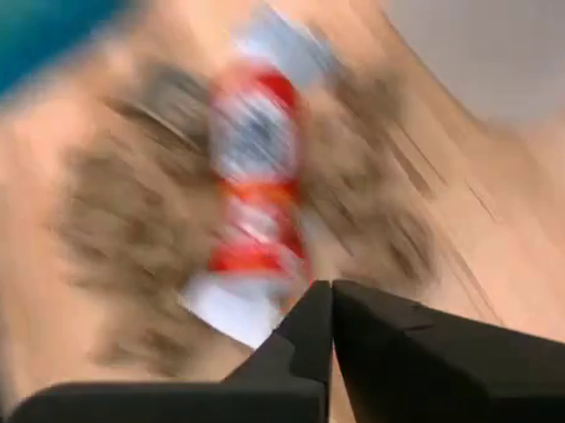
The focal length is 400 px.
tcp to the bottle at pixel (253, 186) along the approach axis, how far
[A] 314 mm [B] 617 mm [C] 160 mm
[C] 160 mm

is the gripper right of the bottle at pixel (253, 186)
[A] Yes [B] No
[A] Yes

